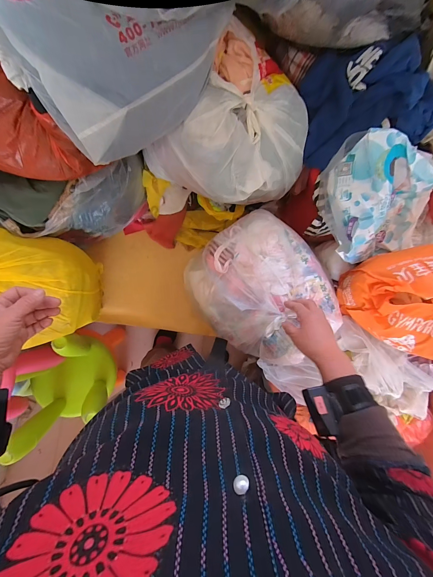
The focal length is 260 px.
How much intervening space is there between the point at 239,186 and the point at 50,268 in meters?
0.44

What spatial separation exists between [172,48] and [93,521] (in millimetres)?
587

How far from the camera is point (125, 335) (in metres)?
1.26

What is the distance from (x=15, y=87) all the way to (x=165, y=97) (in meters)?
0.23

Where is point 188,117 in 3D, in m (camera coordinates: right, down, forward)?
(-0.056, -0.340, 0.518)

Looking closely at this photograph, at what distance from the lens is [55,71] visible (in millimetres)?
354

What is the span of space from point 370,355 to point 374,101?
22.82 inches

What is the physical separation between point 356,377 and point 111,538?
377mm

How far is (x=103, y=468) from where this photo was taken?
19.4 centimetres

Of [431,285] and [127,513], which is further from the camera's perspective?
[431,285]

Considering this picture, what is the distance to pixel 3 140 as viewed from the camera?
436mm

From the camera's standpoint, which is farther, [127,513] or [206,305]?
[206,305]

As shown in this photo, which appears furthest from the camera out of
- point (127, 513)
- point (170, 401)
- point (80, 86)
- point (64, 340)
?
point (64, 340)

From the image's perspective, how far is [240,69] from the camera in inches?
20.29

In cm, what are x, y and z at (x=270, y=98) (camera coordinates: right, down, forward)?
(11.3, -40.2, 54.9)

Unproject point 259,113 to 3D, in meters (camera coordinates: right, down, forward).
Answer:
(0.088, -0.359, 0.534)

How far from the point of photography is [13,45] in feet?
1.14

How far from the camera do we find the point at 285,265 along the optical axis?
1.887 feet

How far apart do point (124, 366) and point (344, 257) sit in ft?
3.49

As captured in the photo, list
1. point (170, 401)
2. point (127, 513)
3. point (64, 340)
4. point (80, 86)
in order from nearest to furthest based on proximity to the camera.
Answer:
point (127, 513) → point (170, 401) → point (80, 86) → point (64, 340)

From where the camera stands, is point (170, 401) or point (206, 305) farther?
point (206, 305)

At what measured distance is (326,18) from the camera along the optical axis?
484mm

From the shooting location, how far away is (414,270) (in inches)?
20.92
